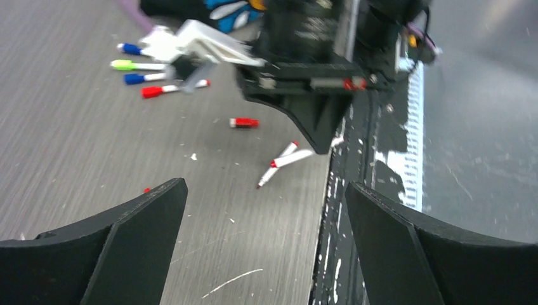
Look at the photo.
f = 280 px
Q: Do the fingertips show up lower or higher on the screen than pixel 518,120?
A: Lower
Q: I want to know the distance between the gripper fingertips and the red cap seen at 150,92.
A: Roughly 0.343 meters
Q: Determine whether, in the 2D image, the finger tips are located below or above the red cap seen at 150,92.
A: Below
